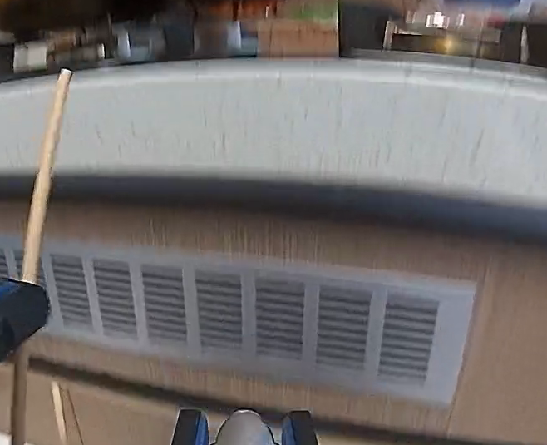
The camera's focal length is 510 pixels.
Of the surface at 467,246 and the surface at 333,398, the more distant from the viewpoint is the surface at 333,398.
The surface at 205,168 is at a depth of twenty-five centimetres.
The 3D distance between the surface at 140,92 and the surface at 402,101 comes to thirteen centimetres.
